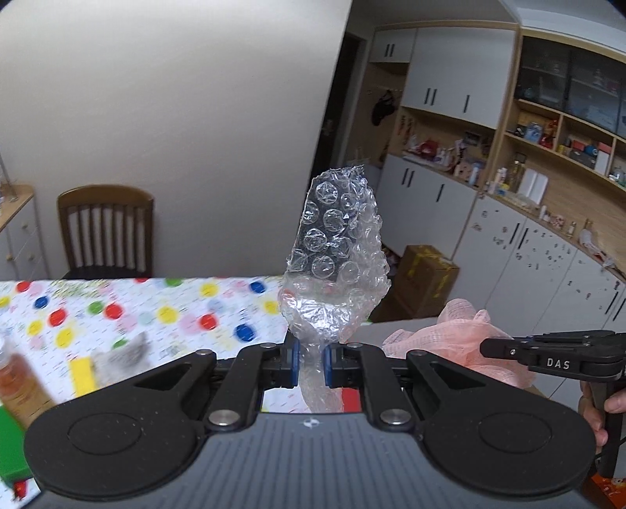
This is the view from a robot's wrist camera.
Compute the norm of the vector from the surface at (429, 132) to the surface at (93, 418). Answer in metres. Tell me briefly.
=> About 2.79 metres apart.
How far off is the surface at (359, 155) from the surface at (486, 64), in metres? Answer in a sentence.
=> It's about 1.67 metres.
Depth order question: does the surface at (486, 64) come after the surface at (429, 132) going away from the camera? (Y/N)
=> N
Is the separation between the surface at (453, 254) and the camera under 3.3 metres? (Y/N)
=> Y
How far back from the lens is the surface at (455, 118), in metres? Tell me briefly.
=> Looks like 1.77 metres.
